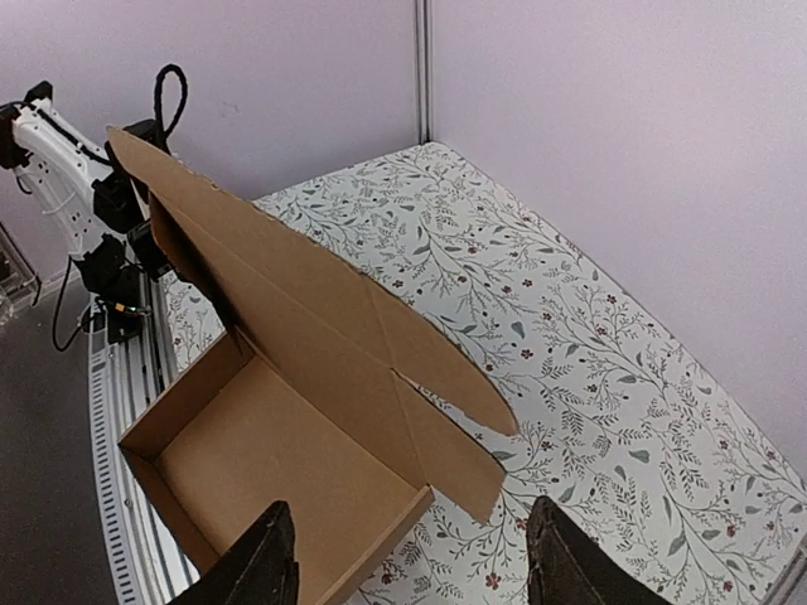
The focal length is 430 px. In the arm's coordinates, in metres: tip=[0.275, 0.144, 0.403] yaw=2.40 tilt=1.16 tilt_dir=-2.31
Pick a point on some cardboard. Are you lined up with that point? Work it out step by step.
Cardboard: at (300, 410)
Where the gripper would land if lowered straight down: (421, 595)
Gap right in the picture ≈ -0.115 m
Gap up in the picture ≈ 0.175 m
Picture right, in the arm's axes = (cos(yaw), sin(yaw)) = (cos(2.40), sin(2.40)) = (-0.737, 0.675)
Picture up, in the arm's axes = (-sin(yaw), cos(yaw)) = (-0.675, -0.737)
Move = gap right * picture right + gap up * picture up = -0.115 * (-0.737, 0.675) + 0.175 * (-0.675, -0.737) = (-0.033, -0.207) m
New position = tip + move = (0.275, 0.144) + (-0.033, -0.207) = (0.242, -0.063) m
Distance to move = sqrt((-0.033)^2 + (-0.207)^2) = 0.210 m
Lined up (within 0.02 m)? 0.210 >= 0.02, so no
